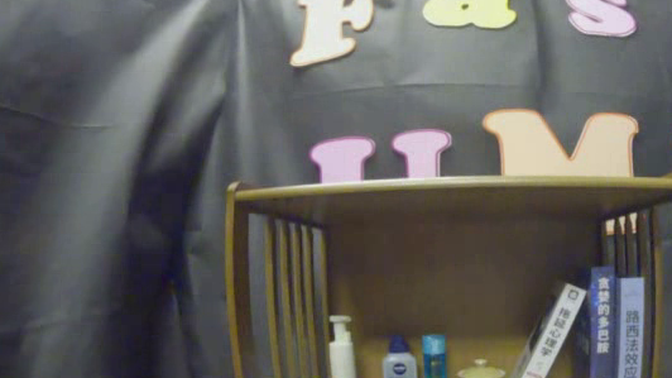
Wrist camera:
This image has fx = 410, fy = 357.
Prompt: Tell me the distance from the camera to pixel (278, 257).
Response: 630 mm

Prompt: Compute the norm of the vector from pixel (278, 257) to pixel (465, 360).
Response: 413 mm

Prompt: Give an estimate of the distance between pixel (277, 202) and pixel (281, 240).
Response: 123 mm

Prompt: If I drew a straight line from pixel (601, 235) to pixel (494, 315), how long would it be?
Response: 269 mm

